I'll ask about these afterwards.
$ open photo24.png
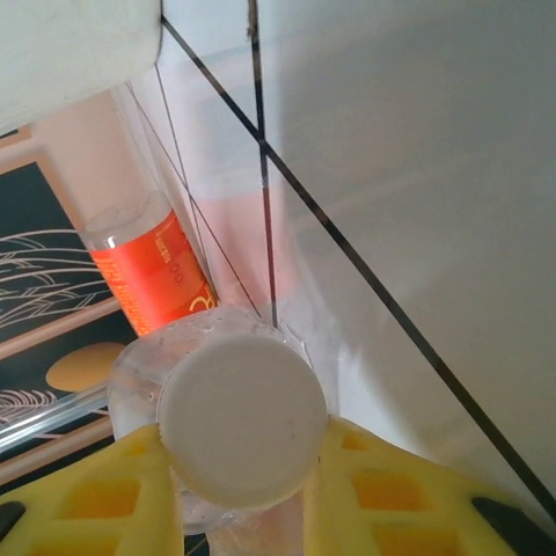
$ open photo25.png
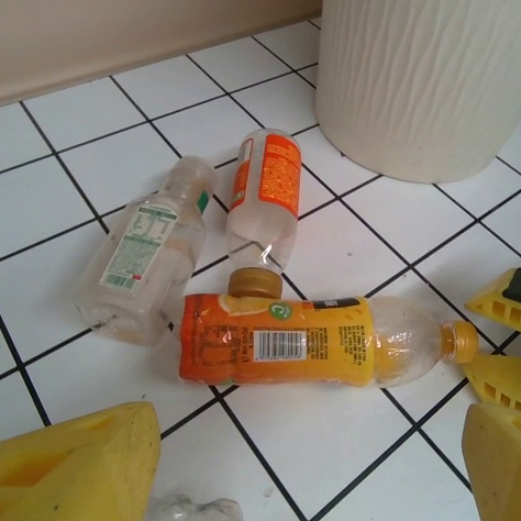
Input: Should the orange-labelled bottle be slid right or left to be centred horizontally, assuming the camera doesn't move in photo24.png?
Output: right
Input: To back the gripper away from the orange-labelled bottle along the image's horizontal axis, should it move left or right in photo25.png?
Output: left
